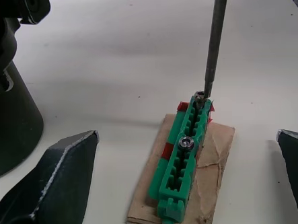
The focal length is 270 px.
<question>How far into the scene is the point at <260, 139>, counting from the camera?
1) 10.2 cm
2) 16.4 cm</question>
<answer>1)</answer>
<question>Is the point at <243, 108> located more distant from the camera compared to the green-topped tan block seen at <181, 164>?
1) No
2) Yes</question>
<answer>2)</answer>
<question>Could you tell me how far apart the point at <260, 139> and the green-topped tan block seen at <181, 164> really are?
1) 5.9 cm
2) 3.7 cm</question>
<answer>2)</answer>
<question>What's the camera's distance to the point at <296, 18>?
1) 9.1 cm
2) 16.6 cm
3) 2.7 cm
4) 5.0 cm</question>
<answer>2)</answer>
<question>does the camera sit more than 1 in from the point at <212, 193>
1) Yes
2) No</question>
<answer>1)</answer>
